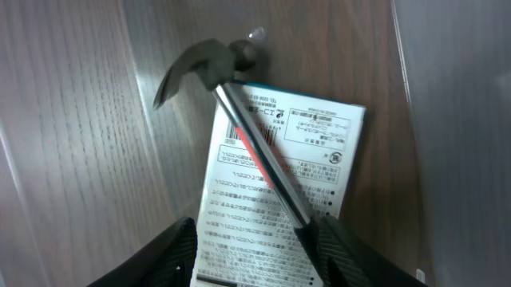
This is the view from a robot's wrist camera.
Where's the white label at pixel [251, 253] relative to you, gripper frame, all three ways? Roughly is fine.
To get to the white label at pixel [251, 253]: 1 millimeter left, 43 millimeters down and 31 millimeters forward.
